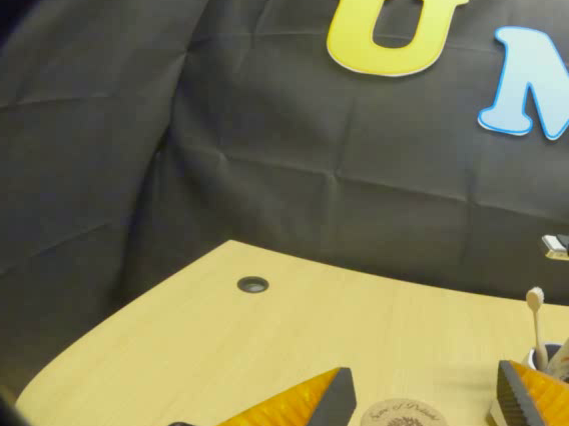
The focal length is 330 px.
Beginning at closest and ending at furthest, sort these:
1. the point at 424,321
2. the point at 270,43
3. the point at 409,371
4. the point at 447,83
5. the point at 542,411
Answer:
the point at 542,411 → the point at 409,371 → the point at 424,321 → the point at 447,83 → the point at 270,43

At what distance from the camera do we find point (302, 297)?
599 mm

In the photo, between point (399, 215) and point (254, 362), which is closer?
point (254, 362)

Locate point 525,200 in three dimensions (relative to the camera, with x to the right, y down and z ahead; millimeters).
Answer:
(578, -43, 620)

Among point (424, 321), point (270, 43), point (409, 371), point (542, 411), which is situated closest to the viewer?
point (542, 411)

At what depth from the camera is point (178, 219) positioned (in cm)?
115.3

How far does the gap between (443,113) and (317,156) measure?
14.20 inches

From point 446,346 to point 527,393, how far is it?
0.418m

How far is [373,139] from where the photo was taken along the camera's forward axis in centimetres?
80.0

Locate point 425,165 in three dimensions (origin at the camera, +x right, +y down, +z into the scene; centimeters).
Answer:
(34.7, -14.1, 74.4)

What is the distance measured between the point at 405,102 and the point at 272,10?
0.599 meters

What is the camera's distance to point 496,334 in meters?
0.444

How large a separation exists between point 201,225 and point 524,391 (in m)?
1.091

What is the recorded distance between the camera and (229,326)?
0.486m

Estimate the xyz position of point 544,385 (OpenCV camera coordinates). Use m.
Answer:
(0.095, 0.083, 0.080)

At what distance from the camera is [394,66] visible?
74.6 cm

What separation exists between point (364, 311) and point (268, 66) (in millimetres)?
816

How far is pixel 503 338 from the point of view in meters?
0.429

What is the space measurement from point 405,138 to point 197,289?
62.8cm

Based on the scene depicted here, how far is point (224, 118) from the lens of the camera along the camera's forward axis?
0.992 m

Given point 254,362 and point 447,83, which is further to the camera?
point 447,83

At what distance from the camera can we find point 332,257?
908 mm

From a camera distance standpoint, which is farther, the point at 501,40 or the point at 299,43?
the point at 299,43
